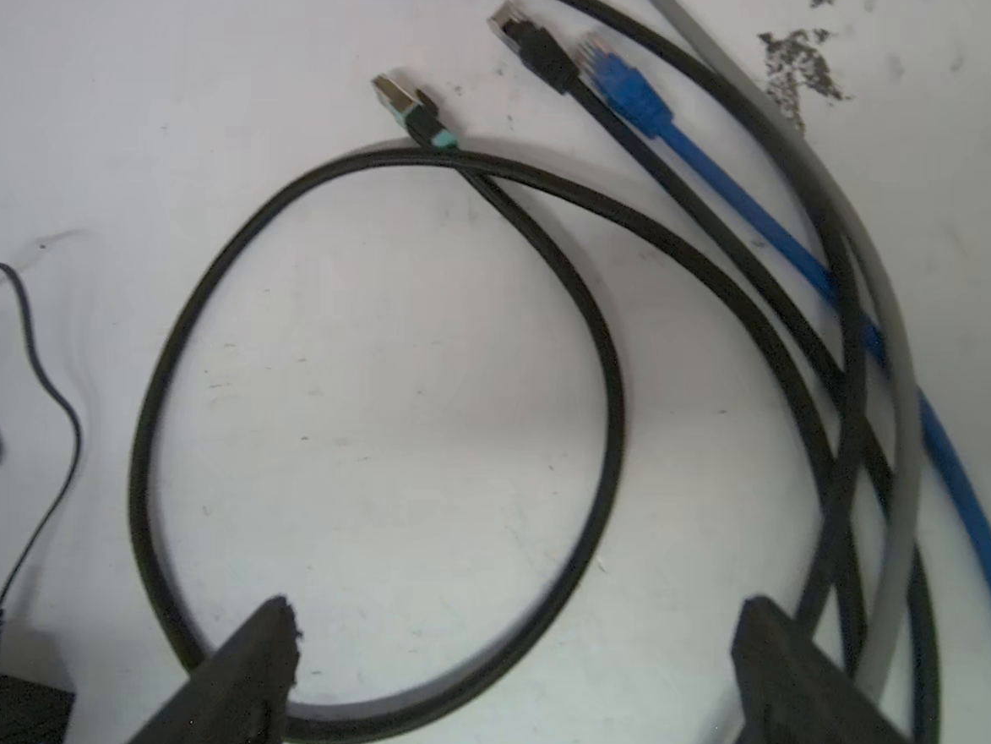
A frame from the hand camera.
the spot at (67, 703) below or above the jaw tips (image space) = below
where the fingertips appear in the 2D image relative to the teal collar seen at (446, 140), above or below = below
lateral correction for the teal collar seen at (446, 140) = left
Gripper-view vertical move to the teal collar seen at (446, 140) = up
